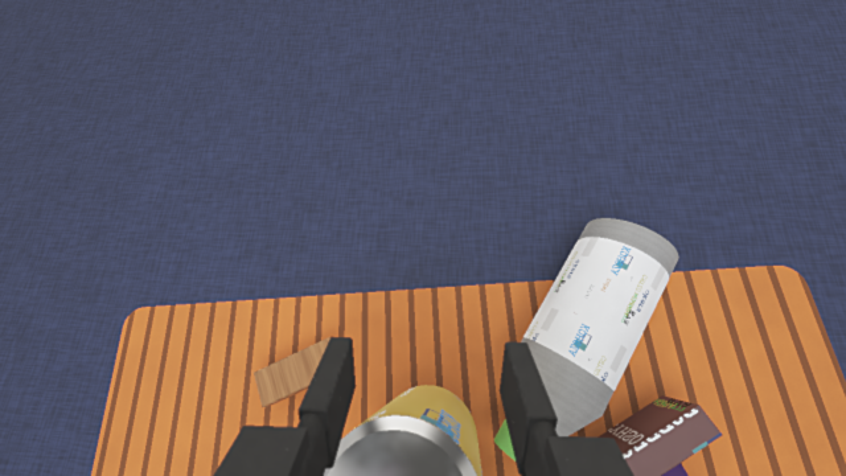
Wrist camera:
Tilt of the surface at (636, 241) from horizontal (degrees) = 7°
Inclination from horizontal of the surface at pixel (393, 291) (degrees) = 3°
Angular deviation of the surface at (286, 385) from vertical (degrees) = 89°
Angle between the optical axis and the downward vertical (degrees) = 19°
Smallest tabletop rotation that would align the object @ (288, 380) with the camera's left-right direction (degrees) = 24°
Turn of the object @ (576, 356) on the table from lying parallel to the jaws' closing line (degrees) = 58°
